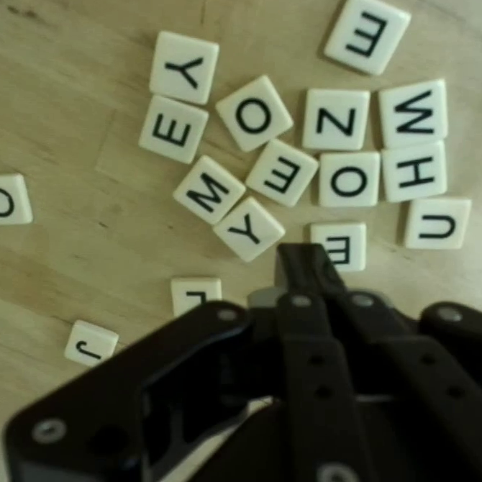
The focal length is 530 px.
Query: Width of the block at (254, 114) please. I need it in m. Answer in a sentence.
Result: A grasp on the block at (254, 114) requires a jaw opening of about 0.019 metres.
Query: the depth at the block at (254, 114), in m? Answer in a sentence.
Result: From the viewpoint of this photo, the block at (254, 114) is 0.166 metres away.
